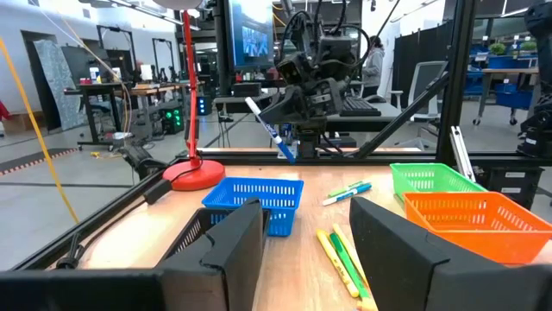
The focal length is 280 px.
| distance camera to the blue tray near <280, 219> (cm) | 43.0 |
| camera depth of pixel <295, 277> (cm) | 35.3 |
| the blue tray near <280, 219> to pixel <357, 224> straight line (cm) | 34.2 |
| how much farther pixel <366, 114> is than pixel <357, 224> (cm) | 97.5 |
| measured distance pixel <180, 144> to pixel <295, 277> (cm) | 404.6 |
